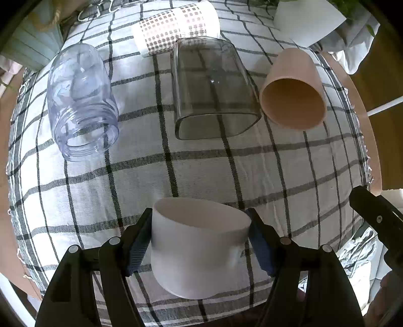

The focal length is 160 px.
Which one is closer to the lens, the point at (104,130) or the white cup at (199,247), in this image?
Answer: white cup at (199,247)
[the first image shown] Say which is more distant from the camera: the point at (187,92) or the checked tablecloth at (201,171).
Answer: checked tablecloth at (201,171)
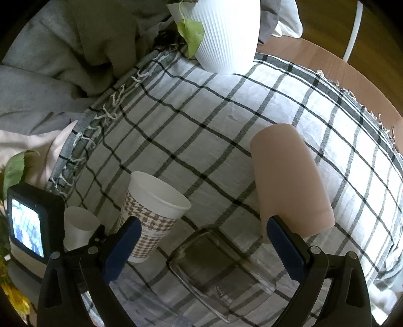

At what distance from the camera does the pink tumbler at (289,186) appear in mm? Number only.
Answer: 110
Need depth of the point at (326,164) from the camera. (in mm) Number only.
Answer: 160
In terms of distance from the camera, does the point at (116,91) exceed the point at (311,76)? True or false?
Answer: True
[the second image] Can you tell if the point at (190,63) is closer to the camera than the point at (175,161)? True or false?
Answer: False
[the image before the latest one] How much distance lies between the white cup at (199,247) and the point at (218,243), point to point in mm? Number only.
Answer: 10
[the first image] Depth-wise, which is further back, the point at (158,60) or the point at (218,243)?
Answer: point at (158,60)
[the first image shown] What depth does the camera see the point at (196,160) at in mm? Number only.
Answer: 146
